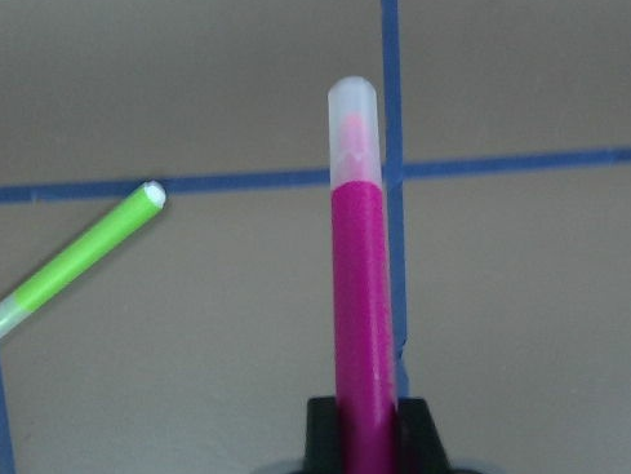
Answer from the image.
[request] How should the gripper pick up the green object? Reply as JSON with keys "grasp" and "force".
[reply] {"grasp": "across the middle of its body, jaws closing on its long sides", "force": "light to moderate"}
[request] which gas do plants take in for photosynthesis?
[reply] carbon dioxide
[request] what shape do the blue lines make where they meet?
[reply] a cross
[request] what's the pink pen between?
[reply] the black gripper fingers
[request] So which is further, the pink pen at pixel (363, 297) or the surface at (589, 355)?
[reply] Out of the pink pen at pixel (363, 297) and the surface at (589, 355), the one further from the camera is the surface at (589, 355).
